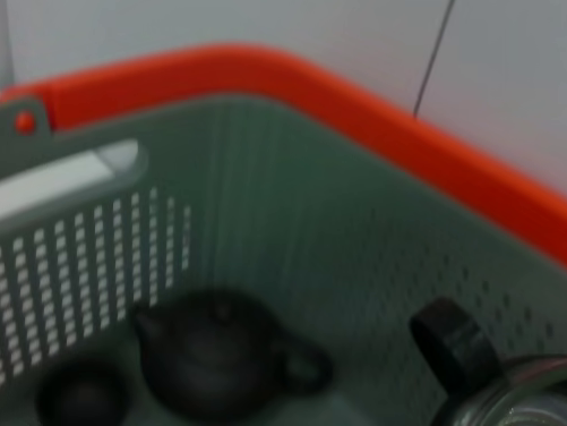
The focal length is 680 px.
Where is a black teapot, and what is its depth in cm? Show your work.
Location: (218, 355)
Opposite edges: (142, 372), (298, 338)
Size in pixels = √((298 - 142)² + (372 - 338)²) = 160 px
Real size ≈ 9.1 cm
Depth = focal length × real size / size in pixels = 680 × 9.1 / 160 = 38.7 cm
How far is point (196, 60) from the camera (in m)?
0.326
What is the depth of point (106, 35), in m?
0.498
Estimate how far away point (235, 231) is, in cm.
39.5
